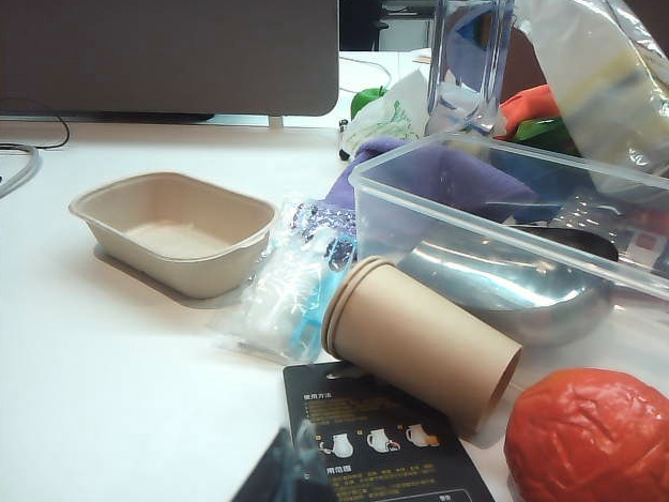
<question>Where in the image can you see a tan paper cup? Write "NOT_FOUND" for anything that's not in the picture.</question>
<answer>column 420, row 345</answer>
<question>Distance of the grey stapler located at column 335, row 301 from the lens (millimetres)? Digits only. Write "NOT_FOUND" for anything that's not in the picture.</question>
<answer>NOT_FOUND</answer>
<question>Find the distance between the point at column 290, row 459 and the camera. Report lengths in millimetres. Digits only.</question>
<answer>257</answer>
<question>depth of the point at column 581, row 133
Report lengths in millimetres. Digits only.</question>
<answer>397</answer>
